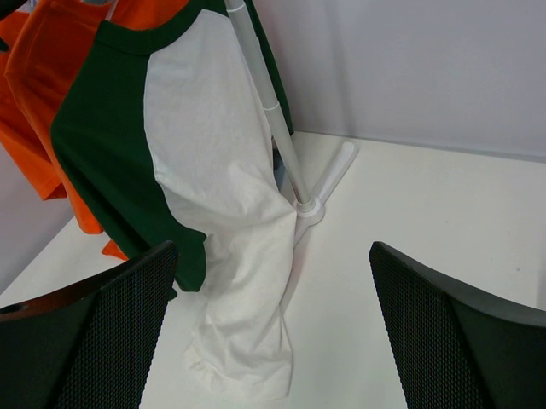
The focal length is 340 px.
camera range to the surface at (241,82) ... 20.5 inches
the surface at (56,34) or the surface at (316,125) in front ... The surface at (56,34)
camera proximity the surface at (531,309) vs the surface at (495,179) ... The surface at (531,309)
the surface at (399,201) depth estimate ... 24.1 inches
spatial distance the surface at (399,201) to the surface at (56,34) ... 22.2 inches
